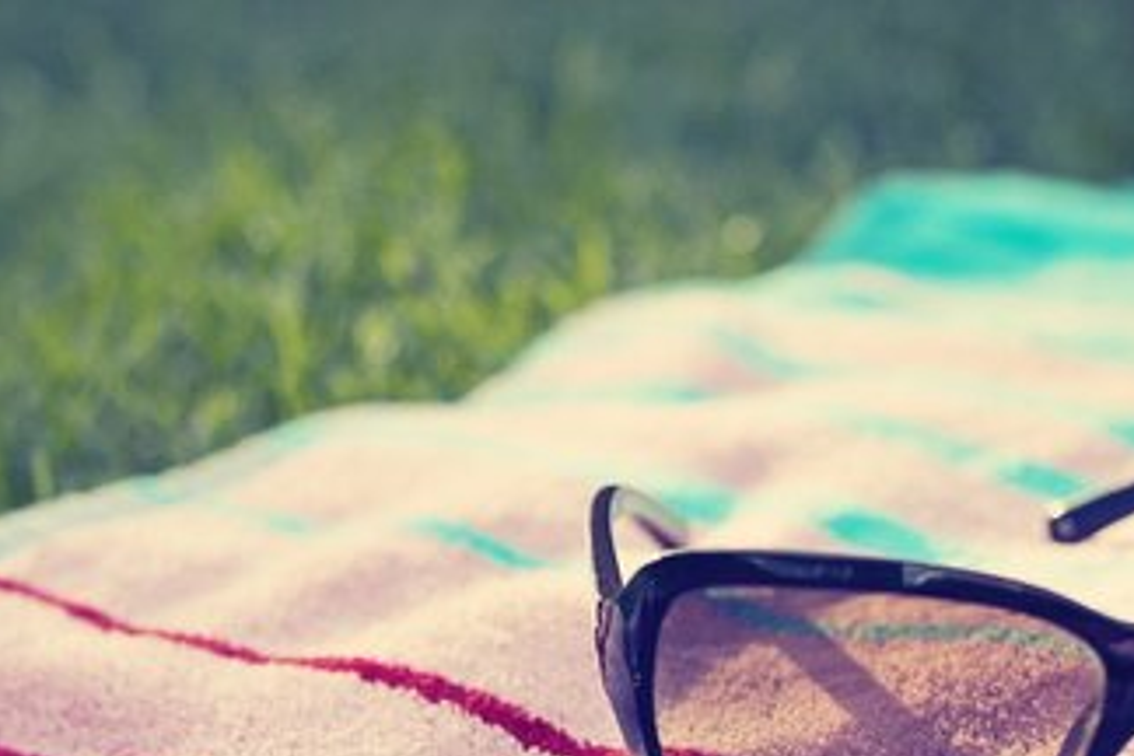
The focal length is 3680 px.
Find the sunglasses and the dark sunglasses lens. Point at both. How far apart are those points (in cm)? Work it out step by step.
Sunglasses: pixel (1062, 691), depth ≈ 53.5 cm
Dark sunglasses lens: pixel (869, 726), depth ≈ 55.4 cm
Offset in the image plane ≈ 2.7 cm
Depth offset = 55.4 - 53.5 = 1.9 cm
Straight-line distance = √(offset in the image plane² + depth offset²) = √(2.7² + 1.9²) = 3.3 cm
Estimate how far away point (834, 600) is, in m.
0.535
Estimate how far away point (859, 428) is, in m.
0.707
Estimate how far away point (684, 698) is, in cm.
54.8
